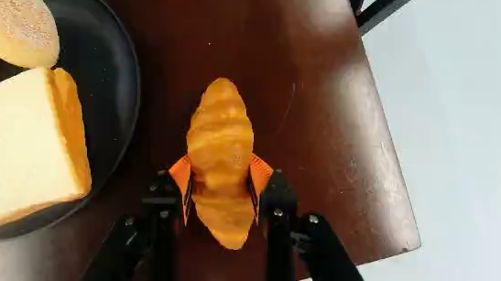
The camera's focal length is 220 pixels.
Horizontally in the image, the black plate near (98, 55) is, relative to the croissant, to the left.
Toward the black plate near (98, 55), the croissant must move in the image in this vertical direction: up.
